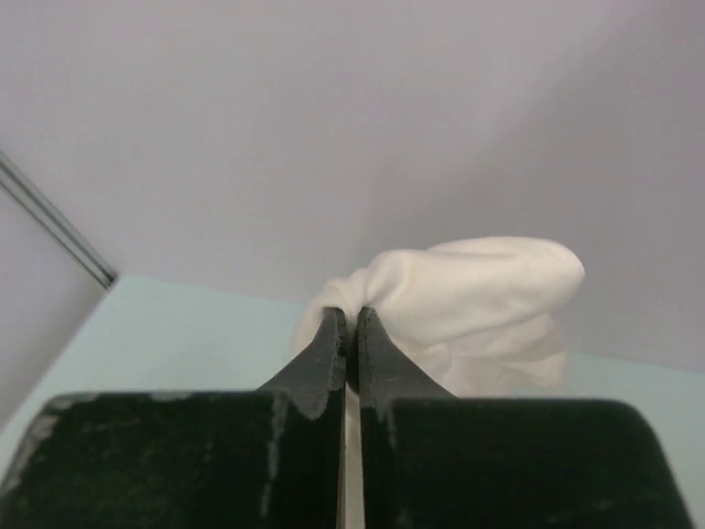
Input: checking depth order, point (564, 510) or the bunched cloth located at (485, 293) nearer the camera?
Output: Point (564, 510).
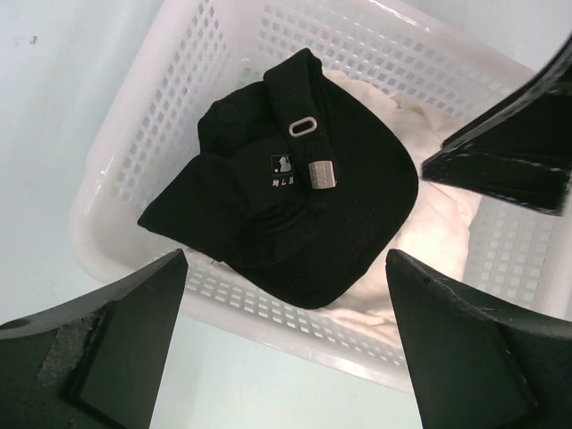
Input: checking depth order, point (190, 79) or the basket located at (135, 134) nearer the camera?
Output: The basket located at (135, 134).
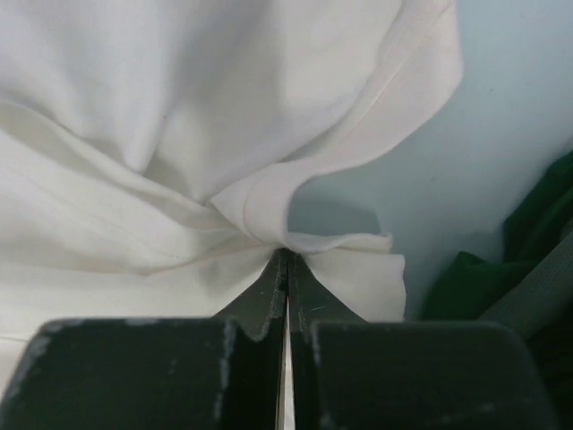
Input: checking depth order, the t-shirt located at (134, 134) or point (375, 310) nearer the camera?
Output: The t-shirt located at (134, 134).
